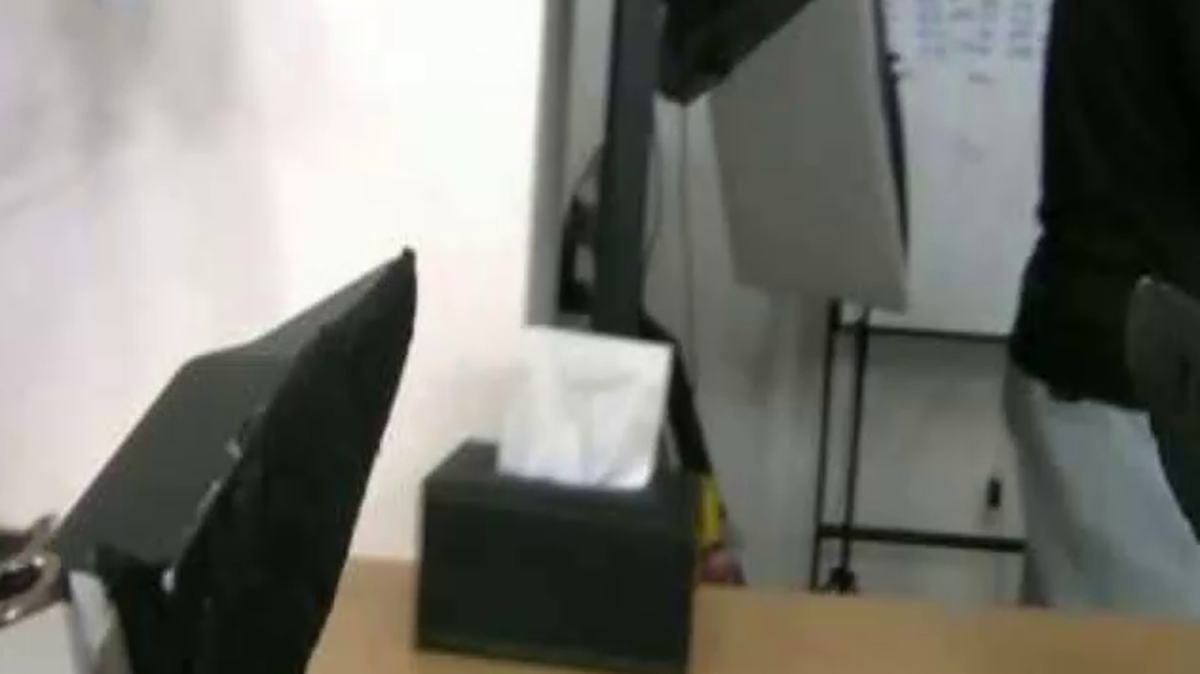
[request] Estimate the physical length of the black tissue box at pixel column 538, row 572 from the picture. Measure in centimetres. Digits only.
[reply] 19.5
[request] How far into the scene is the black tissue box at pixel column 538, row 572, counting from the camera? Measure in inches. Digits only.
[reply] 25.7
